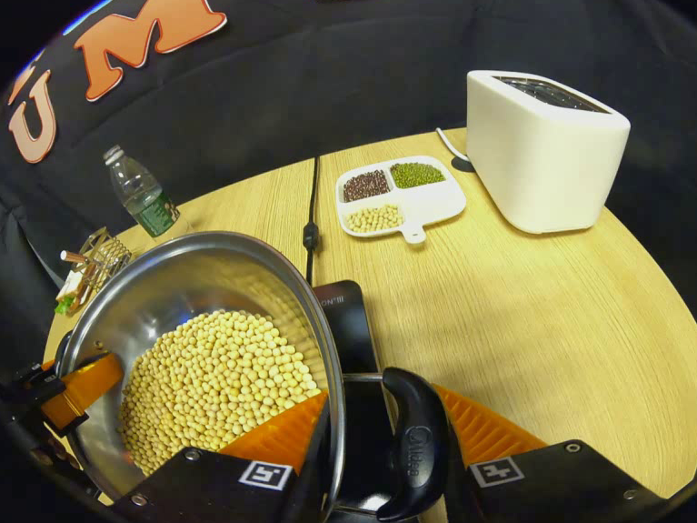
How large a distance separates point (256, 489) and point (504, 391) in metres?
0.186

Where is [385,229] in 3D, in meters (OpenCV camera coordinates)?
(0.037, -0.037, 0.296)

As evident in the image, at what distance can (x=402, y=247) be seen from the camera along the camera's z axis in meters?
0.291

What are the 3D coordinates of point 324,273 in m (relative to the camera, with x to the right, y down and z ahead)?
(-0.023, 0.012, 0.292)

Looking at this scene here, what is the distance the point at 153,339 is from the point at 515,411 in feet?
0.976

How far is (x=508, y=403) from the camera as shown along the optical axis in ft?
0.540

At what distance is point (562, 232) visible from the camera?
0.256m

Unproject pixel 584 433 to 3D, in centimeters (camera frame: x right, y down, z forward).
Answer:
(16.7, 13.5, 12.6)

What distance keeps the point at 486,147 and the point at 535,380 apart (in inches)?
10.28

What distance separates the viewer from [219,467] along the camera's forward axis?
0.058 m

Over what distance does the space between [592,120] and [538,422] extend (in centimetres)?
26.0

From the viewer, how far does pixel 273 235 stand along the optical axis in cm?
35.4

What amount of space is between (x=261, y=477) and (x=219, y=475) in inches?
0.48

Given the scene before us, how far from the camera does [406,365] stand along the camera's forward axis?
0.679ft

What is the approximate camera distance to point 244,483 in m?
0.052

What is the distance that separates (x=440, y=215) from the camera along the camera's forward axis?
0.972ft

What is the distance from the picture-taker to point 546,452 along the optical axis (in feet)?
0.170
